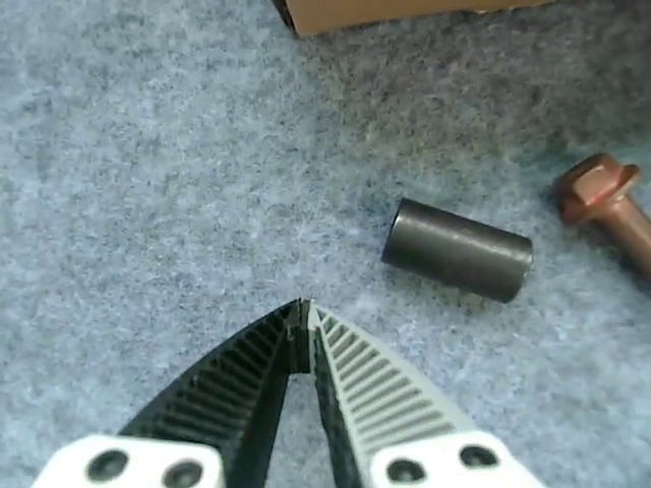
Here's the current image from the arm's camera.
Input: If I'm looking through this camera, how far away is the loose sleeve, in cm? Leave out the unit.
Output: 10.4
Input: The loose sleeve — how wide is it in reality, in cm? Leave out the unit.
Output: 1.6
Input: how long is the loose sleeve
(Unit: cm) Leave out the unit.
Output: 3.1
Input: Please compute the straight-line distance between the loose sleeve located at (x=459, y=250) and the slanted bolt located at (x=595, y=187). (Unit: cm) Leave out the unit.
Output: 3.1
